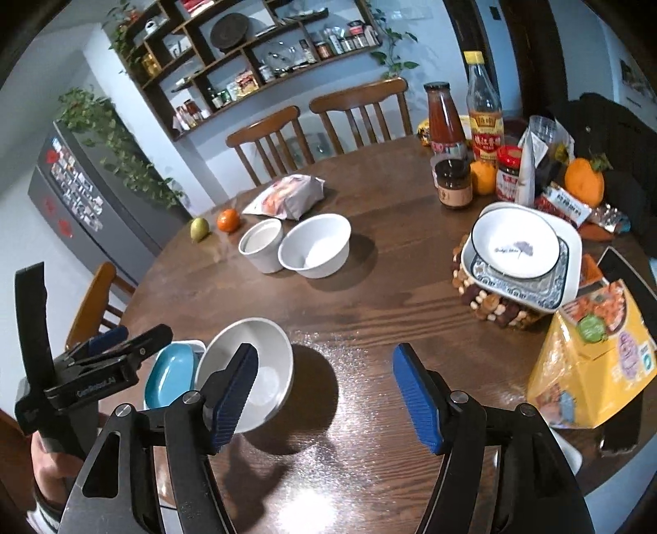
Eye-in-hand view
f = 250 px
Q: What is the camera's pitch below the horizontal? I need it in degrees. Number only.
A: 42
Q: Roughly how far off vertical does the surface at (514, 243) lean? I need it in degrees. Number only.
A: 85
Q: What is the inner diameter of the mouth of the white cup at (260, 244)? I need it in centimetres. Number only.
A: 8.0
